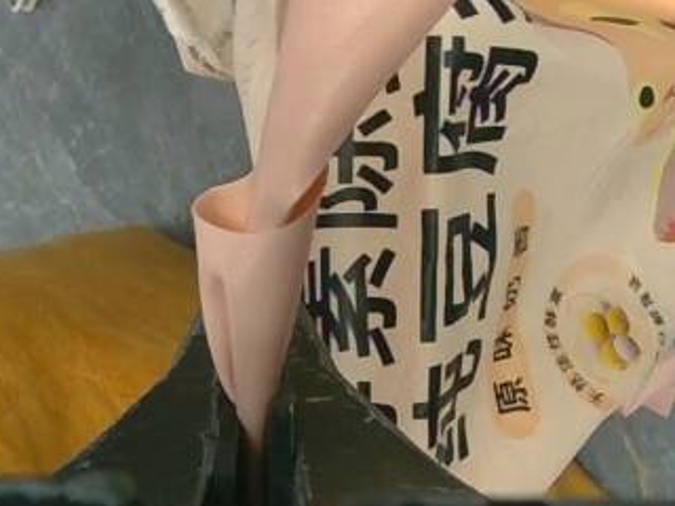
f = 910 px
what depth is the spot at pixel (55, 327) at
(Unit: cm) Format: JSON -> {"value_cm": 25.7}
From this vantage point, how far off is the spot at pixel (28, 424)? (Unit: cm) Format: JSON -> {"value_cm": 22.8}
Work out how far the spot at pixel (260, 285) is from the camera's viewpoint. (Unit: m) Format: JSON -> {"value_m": 0.094}
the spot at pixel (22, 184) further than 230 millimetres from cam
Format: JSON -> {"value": true}
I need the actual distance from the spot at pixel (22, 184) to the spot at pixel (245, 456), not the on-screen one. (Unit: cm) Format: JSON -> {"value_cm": 46.7}
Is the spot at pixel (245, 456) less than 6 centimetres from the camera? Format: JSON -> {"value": false}
